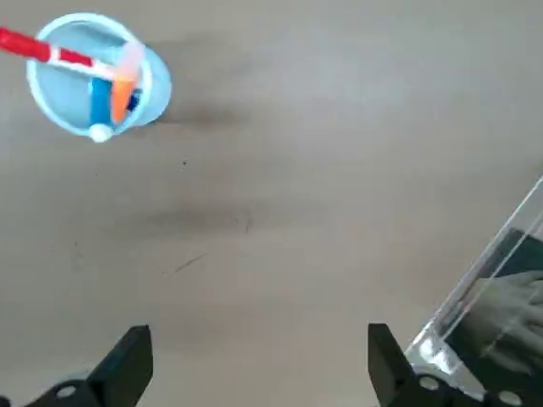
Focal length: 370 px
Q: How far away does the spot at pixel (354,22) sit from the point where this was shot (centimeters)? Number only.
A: 36.4
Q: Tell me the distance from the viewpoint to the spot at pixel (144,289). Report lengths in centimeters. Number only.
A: 43.4
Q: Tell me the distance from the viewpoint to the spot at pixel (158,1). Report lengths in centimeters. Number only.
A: 35.3
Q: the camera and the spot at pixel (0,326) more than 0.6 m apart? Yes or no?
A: no
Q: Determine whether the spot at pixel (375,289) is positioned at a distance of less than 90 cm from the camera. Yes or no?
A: yes
